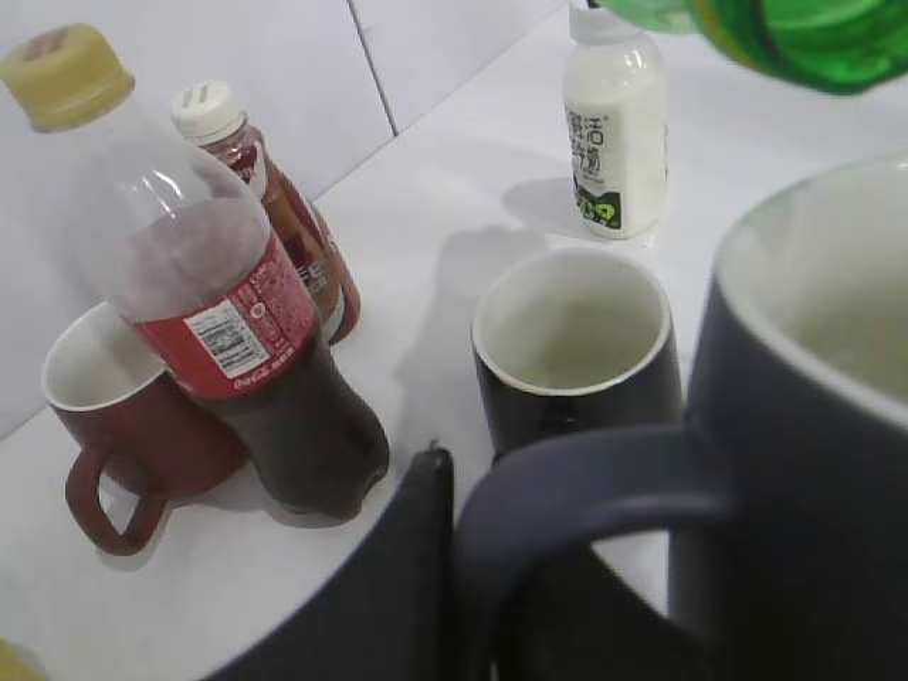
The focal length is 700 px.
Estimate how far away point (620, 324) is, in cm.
32.3
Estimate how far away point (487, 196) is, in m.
0.497
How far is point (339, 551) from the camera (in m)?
0.330
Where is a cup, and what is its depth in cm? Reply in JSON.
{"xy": [809, 426], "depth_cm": 7.1}
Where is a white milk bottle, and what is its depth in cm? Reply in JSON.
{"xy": [613, 135], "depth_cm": 39.4}
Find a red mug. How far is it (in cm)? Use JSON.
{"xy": [135, 426], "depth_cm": 32.2}
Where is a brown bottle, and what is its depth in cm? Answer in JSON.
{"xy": [284, 213], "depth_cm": 37.5}
